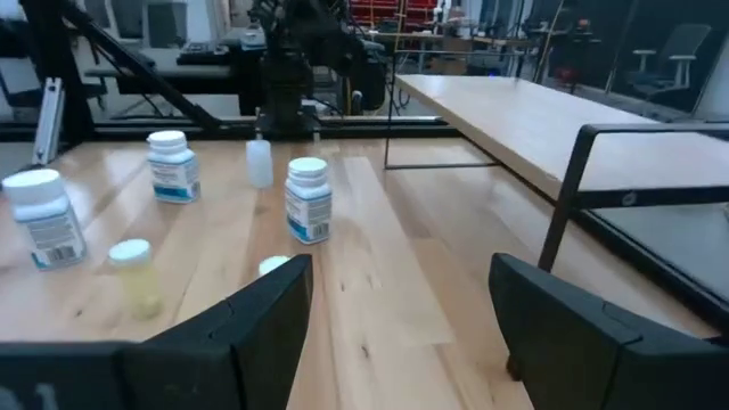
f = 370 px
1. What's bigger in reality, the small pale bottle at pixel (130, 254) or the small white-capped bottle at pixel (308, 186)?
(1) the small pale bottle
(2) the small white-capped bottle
2
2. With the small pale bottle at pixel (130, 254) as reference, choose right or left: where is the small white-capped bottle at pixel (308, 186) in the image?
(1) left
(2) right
2
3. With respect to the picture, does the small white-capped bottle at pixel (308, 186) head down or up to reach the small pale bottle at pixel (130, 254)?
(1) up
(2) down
2
